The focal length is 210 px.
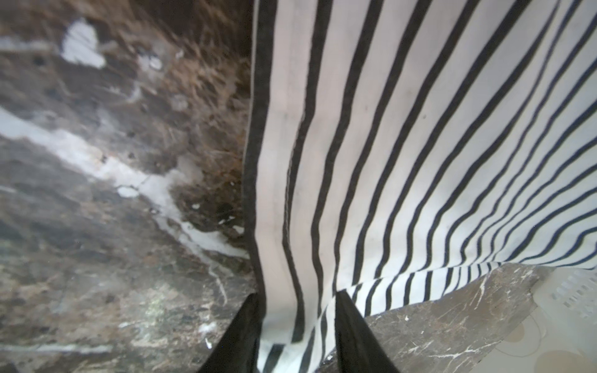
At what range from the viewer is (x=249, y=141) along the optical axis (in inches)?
3.03

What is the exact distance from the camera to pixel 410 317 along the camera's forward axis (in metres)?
0.203

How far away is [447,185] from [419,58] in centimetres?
7.0

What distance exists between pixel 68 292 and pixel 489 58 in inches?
7.46

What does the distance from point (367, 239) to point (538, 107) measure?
10.7cm

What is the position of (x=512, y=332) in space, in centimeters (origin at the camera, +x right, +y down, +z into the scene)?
(44.1, 28.2, 42.7)

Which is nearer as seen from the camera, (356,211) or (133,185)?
(133,185)

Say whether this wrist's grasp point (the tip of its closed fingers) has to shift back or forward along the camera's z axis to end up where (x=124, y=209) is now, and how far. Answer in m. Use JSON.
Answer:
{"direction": "back", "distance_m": 0.022}

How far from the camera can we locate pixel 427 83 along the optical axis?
0.089 meters

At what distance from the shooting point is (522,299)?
33.4 centimetres

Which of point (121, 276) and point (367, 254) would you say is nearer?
point (121, 276)

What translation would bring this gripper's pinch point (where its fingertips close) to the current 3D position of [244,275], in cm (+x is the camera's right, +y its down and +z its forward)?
(-2.7, -0.8, 1.1)

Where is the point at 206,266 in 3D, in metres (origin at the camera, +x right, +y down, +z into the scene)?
(-0.042, 0.035, 0.095)

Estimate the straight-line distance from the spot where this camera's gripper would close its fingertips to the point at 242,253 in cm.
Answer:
3.4

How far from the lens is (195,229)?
86mm

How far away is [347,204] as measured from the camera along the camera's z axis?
0.348 feet

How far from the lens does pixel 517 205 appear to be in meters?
0.144

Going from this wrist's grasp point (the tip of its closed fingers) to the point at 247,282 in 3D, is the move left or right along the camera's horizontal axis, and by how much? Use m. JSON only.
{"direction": "left", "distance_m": 0.027}

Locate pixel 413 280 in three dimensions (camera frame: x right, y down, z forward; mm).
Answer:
(89, 69, 161)

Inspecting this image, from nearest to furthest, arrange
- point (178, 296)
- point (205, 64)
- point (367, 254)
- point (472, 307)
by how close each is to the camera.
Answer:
point (205, 64)
point (178, 296)
point (367, 254)
point (472, 307)

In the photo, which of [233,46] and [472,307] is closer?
[233,46]

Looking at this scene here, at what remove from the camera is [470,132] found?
0.105 metres

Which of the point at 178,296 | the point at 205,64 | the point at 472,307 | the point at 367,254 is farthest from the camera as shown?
the point at 472,307

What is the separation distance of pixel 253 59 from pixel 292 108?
0.062 ft

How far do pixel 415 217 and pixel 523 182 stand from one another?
0.076 m

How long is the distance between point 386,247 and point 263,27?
120 millimetres

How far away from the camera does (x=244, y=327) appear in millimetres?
73
